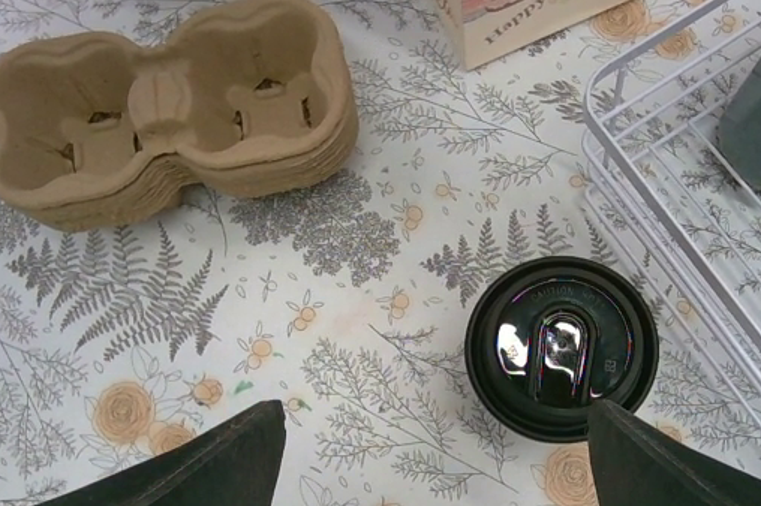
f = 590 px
Checking alignment with the black lid at column 561, row 336: does the arm go left or right? Tell me briefly.
=> Right, judging by the image.
Depth estimate for the black lid at column 561, row 336, please. Tell me briefly.
=> Roughly 265 mm from the viewpoint.
